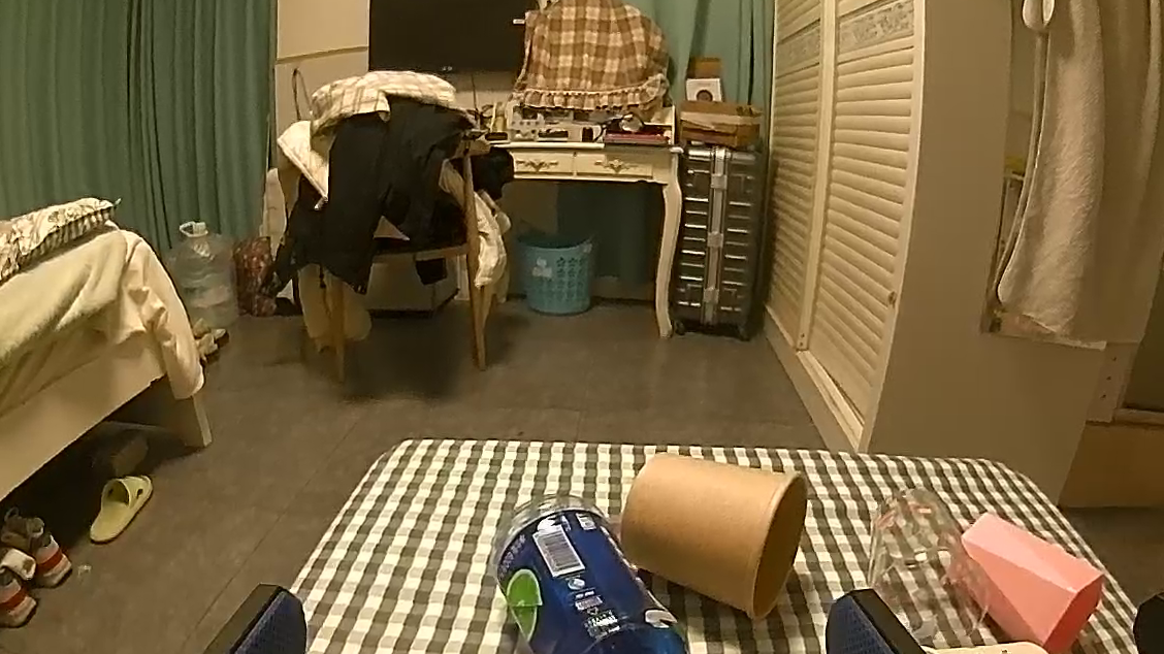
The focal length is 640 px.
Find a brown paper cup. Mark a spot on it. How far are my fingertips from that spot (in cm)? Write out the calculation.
Where the fingertips would meet: at (563, 578), depth ~ 13.1 cm
Brown paper cup: at (717, 527), depth ~ 32.6 cm
Forward = object depth - fingertip depth = 32.6 - 13.1 = 19.5 cm
Right of the fingertips ~ 8.1 cm
Down from the fingertips ~ 2.6 cm
Distance = sqrt(forward**2 + right**2 + down**2) = sqrt(19.5**2 + 8.1**2 + 2.6**2) = 21.3 cm
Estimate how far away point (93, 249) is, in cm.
102.7
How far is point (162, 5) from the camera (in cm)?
241.7
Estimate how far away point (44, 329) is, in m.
0.888
